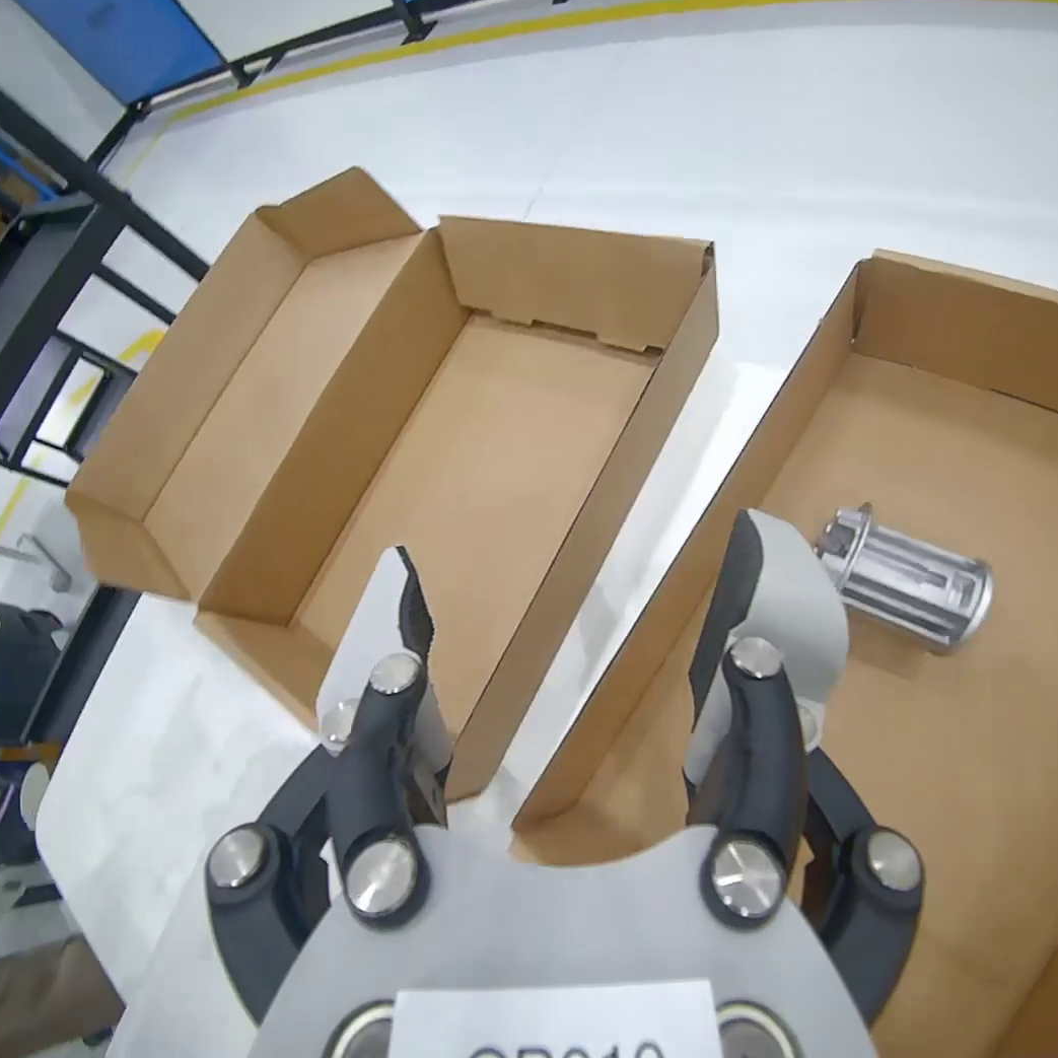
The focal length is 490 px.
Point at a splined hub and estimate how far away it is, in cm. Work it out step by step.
Position in the image: (913, 590)
Edges: (880, 619), (920, 540)
Size in the image = √((920 - 880)² + (619 - 540)²) = 89 px
Physical size ≈ 3.9 cm
Distance = focal length × physical size / size in the image = 490 × 3.9 / 89 = 21.5 cm
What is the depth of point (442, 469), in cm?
35.1
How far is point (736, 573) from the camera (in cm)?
10.1
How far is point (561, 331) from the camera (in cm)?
35.4
